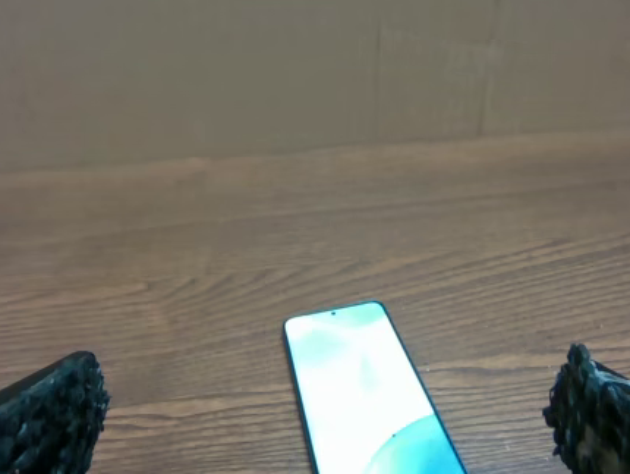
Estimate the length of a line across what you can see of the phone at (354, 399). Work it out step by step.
True size ~ 7.5 cm
Endpoints: (300, 412), (422, 385)
Size in the image = sqrt((422 - 300)**2 + (412 - 385)**2) = 125 px
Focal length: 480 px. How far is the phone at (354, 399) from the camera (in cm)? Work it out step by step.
Distance = focal length * true size / size in the image = 480 * 7.5 / 125 = 28.8 cm
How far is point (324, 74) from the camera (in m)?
0.593
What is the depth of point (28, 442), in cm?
7.4
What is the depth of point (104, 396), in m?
0.097
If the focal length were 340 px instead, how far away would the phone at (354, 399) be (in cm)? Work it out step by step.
Distance = focal length * true size / size in the image = 340 * 7.5 / 125 = 20.4 cm
